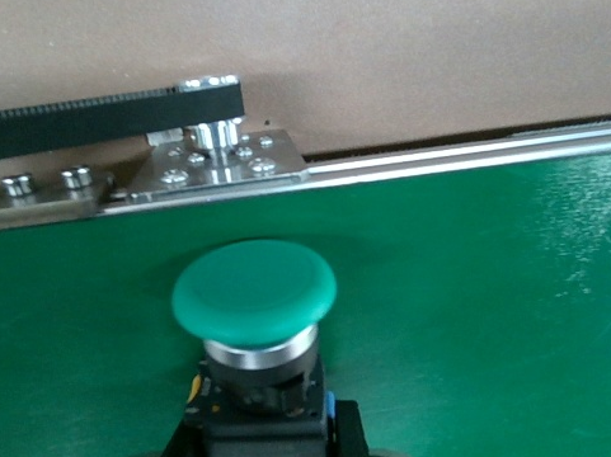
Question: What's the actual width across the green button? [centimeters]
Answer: 3.8 cm

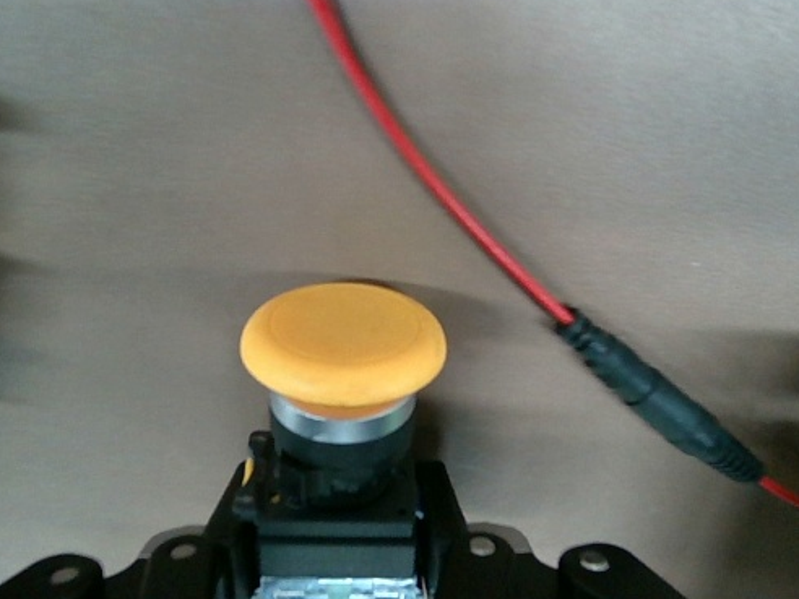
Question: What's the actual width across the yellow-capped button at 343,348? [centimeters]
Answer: 4.0 cm

